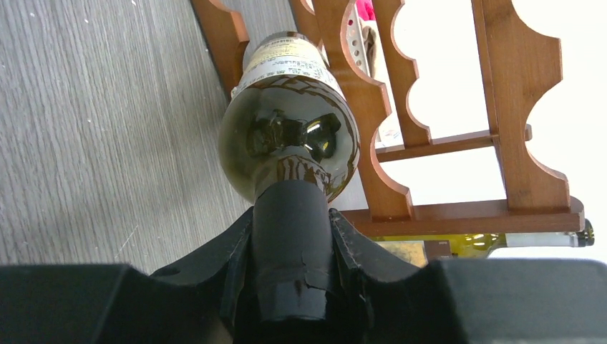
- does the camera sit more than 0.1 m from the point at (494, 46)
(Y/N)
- Y
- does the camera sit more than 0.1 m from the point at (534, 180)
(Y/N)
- Y
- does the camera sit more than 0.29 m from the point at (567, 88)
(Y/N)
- Y
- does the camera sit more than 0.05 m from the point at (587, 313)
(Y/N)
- N
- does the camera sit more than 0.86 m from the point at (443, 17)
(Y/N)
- N
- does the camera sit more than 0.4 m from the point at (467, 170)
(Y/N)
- Y
